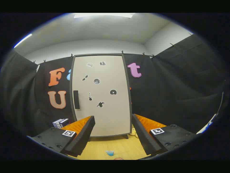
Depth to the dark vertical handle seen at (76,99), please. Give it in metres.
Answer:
Its depth is about 0.454 m.
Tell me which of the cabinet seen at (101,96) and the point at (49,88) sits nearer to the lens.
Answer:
That's the cabinet seen at (101,96).
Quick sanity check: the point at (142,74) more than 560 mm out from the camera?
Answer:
Yes.
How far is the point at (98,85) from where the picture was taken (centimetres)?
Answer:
Roughly 51.3 cm from the viewpoint.
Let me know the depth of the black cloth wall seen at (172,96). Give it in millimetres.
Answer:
Roughly 927 mm from the viewpoint.
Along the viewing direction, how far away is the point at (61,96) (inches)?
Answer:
Somewhere near 33.5 in.
